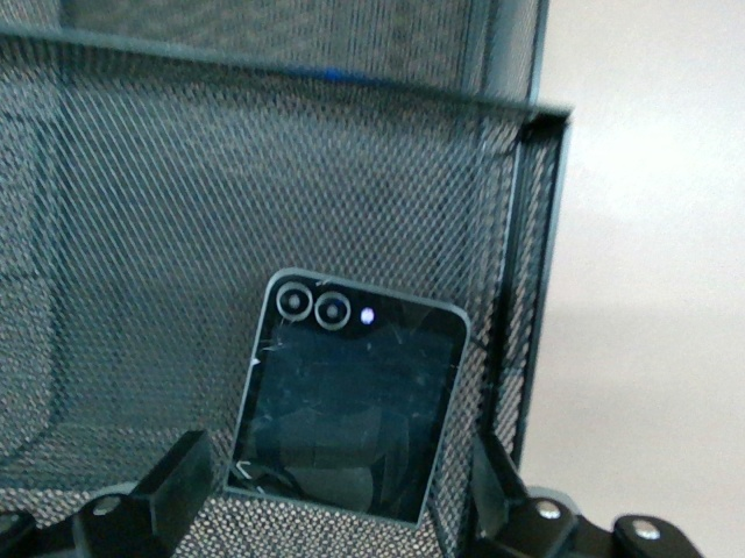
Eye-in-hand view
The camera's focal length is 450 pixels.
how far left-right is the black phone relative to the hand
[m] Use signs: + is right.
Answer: 0.001
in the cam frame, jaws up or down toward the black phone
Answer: up
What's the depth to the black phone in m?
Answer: 0.157
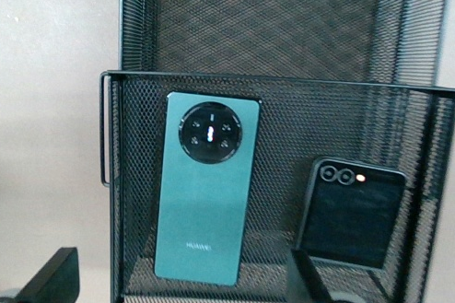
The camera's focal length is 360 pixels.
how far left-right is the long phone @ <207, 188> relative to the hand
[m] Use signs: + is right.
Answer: 0.010
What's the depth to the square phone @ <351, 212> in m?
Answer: 0.274
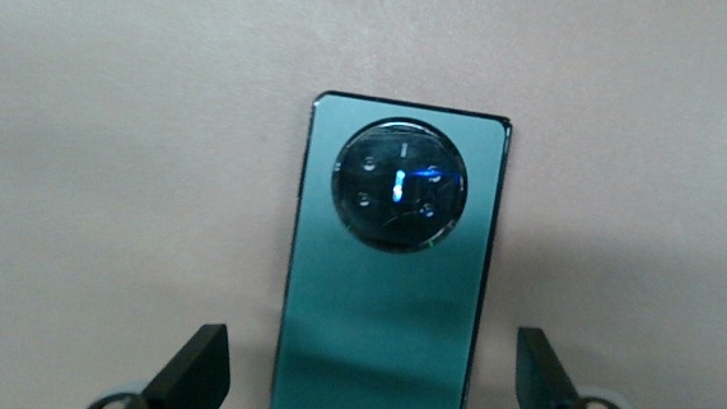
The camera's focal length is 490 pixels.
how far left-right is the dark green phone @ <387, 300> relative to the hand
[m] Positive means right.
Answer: 0.003
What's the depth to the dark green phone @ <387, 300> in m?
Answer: 0.173
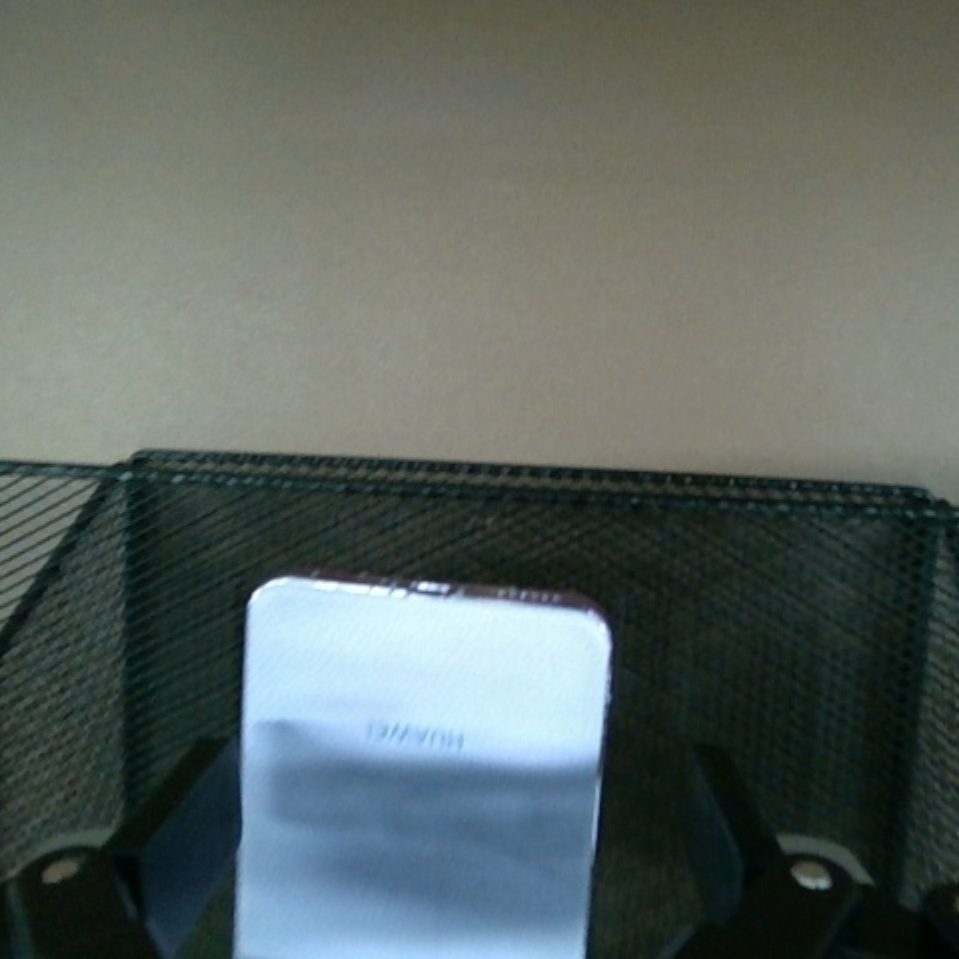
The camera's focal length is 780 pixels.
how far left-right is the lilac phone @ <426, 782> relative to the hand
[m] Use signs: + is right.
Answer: -0.008
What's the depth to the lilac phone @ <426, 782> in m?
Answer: 0.156
